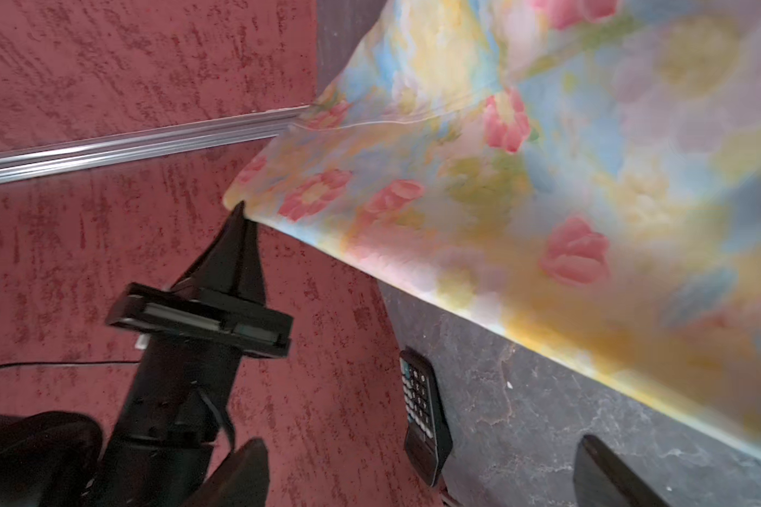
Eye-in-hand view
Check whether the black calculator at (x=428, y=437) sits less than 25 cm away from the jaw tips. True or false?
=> False
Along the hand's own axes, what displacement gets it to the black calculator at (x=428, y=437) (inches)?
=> Shift 0.3 in to the right, 13.8 in down and 10.8 in forward.
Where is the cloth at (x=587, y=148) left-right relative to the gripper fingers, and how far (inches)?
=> 2.9 in to the right, roughly.
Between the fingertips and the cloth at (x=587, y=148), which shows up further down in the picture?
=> In the picture, the fingertips appear further down.
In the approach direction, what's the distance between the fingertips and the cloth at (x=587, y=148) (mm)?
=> That'd be 105 mm.
